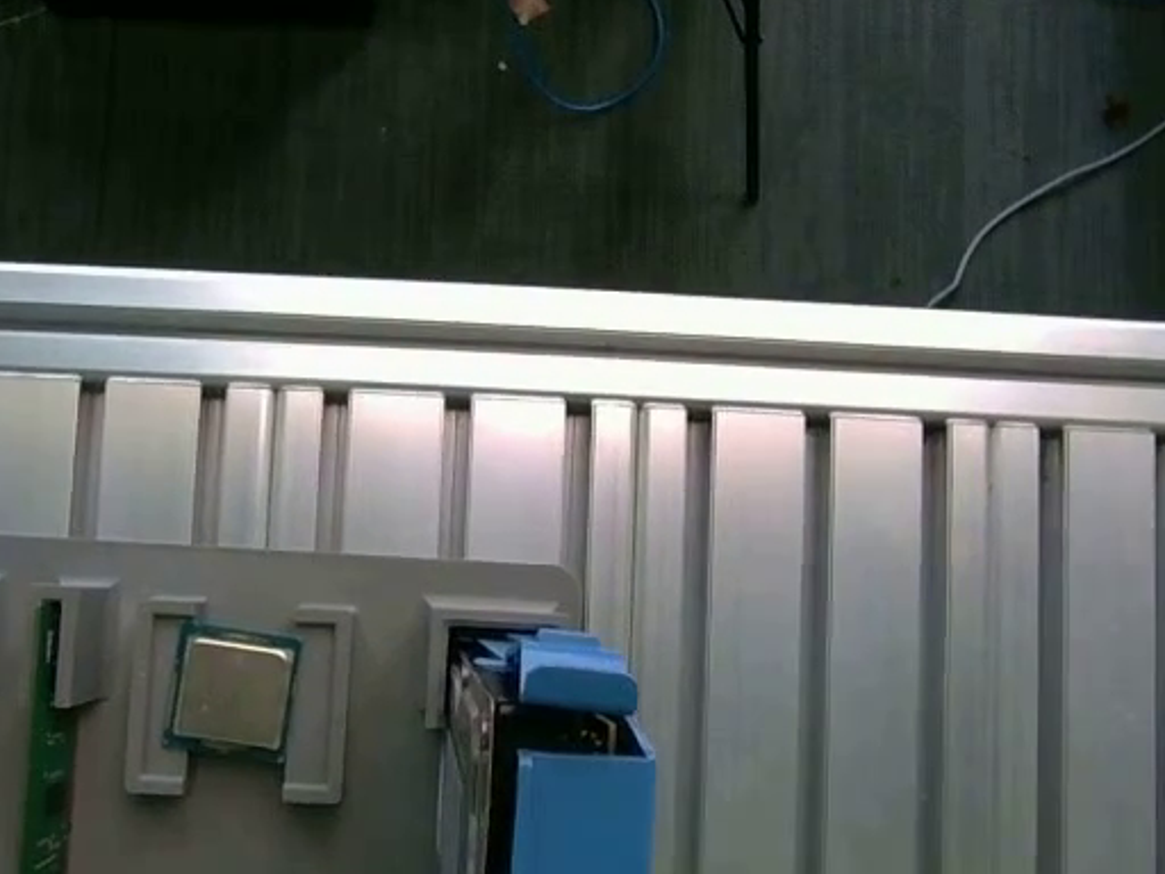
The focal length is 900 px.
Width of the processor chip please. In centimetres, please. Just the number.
3.5

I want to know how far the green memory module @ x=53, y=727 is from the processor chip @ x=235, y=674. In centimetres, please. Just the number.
5.4

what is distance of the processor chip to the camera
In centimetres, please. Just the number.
26.6

